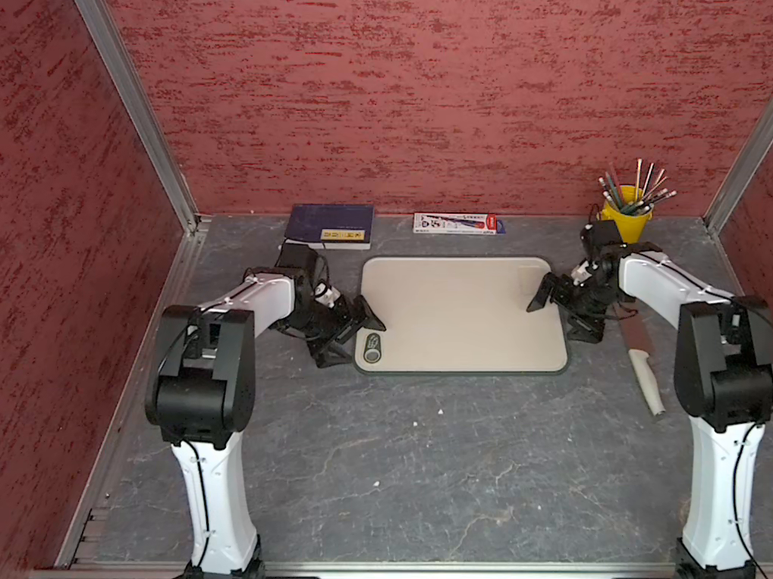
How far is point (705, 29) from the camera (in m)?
0.93
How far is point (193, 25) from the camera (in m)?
0.93
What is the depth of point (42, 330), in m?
0.80
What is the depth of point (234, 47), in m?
0.96
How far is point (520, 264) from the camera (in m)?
1.15
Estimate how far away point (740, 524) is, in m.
0.64
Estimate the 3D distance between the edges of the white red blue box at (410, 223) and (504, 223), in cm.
21.1
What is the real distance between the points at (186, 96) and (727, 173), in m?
1.11
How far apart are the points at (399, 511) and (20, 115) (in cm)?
78.1
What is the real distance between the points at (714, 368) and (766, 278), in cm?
63.0
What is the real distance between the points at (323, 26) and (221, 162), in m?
0.40
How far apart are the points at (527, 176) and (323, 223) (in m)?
0.46
